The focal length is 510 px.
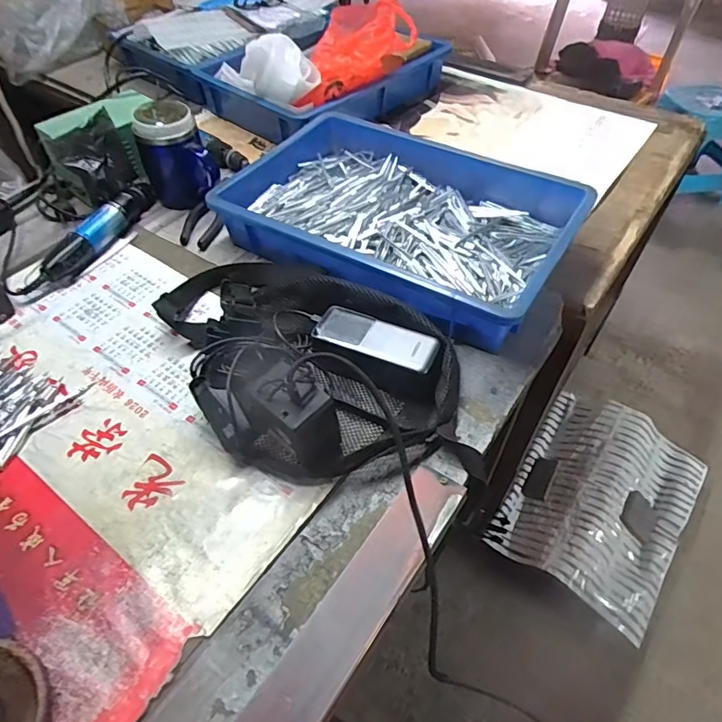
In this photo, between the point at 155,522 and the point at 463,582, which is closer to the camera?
the point at 155,522

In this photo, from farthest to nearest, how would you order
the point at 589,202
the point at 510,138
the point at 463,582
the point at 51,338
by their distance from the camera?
1. the point at 463,582
2. the point at 510,138
3. the point at 589,202
4. the point at 51,338

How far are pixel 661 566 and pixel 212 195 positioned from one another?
101.7 cm

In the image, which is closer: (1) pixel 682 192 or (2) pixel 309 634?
(2) pixel 309 634

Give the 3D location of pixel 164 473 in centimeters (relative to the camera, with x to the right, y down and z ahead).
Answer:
(-18.6, 10.6, 47.9)

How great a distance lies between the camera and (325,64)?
2.667 ft

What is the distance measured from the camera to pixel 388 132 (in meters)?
0.790

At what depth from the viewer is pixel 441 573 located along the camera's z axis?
39.77 inches

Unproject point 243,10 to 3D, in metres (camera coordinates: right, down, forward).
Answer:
(-0.223, -0.665, 0.965)

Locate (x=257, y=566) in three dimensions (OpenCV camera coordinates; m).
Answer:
(-0.086, 0.171, 0.423)

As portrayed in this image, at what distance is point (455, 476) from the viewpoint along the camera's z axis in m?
0.476

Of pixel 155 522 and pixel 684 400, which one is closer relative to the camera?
pixel 155 522

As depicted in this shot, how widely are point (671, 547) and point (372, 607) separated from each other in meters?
0.843

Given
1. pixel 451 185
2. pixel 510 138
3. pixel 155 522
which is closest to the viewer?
pixel 155 522

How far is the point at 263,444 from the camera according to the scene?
49.8 cm

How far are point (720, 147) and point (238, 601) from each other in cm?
201.3

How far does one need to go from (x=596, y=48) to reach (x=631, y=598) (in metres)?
1.376

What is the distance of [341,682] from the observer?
0.369m

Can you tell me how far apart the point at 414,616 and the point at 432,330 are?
673 mm

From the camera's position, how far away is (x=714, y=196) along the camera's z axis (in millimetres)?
1739

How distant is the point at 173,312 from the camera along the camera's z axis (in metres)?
0.581

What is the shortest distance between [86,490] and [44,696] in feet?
0.542

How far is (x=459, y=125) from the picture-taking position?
0.911 meters
